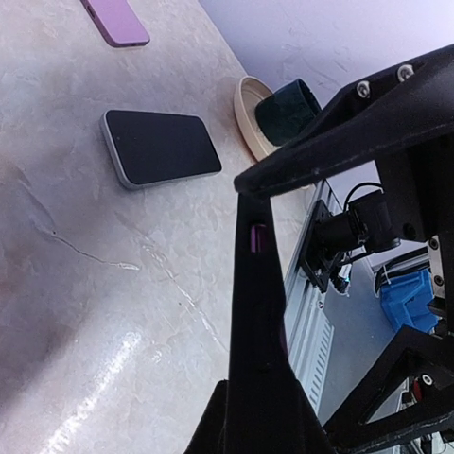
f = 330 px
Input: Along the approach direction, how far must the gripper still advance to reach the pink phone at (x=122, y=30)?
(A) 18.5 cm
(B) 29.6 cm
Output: B
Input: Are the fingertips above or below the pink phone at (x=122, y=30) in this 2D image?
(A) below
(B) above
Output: A
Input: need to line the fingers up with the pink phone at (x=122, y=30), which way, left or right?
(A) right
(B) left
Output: B
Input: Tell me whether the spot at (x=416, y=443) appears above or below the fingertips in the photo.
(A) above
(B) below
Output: B
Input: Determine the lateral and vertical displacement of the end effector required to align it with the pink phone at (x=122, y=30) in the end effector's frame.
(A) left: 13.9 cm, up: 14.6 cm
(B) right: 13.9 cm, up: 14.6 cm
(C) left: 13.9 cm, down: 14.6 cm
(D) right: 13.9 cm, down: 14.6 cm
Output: A
